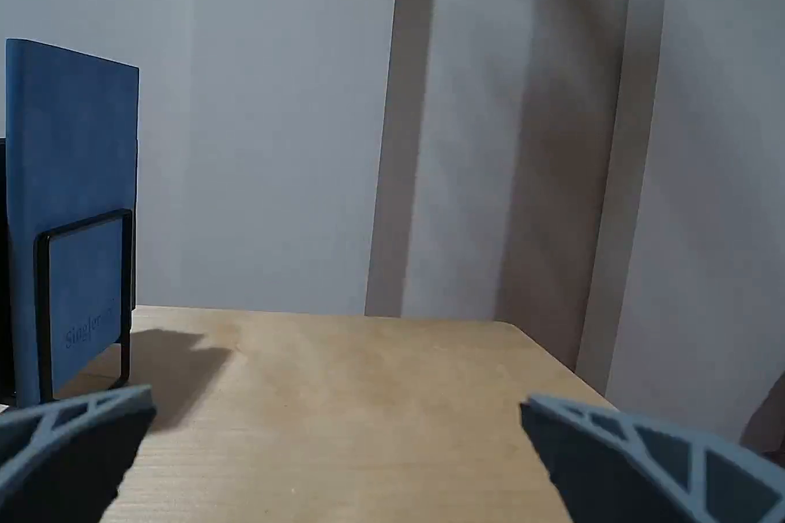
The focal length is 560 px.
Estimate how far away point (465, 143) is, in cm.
167.8
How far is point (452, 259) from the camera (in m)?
1.737
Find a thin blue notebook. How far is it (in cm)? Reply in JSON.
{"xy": [71, 104], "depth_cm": 32.7}
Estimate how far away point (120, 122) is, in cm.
39.8
